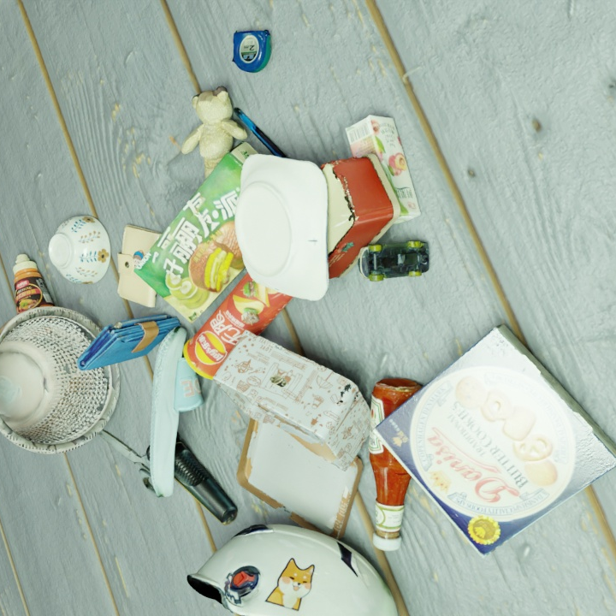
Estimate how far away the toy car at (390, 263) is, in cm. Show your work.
Opposite edges: (359, 264), (429, 257)
Physical size across the view ≈ 8.1 cm
Size in pixels = √((429 - 359)² + (264 - 257)²) = 70 px
Focal length ≈ 790 px
Depth = focal length × physical size / size in pixels = 790 × 8.1 / 70 = 91.4 cm
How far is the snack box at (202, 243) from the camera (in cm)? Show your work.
Opposite edges: (256, 152), (148, 284)
Physical size across the view ≈ 22.9 cm
Size in pixels = √((256 - 148)² + (284 - 152)²) = 171 px
Depth = focal length × physical size / size in pixels = 790 × 22.9 / 171 = 105.8 cm
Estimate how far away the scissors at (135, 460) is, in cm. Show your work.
Opposite edges: (103, 429), (162, 496)
Physical size across the view ≈ 14.5 cm
Size in pixels = √((162 - 103)² + (496 - 429)²) = 89 px
Depth = focal length × physical size / size in pixels = 790 × 14.5 / 89 = 128.7 cm
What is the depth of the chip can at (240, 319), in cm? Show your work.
Opposite edges: (269, 288), (196, 373)
Physical size across the view ≈ 15.0 cm
Size in pixels = √((269 - 196)² + (373 - 288)²) = 112 px
Depth = focal length × physical size / size in pixels = 790 × 15.0 / 112 = 105.8 cm
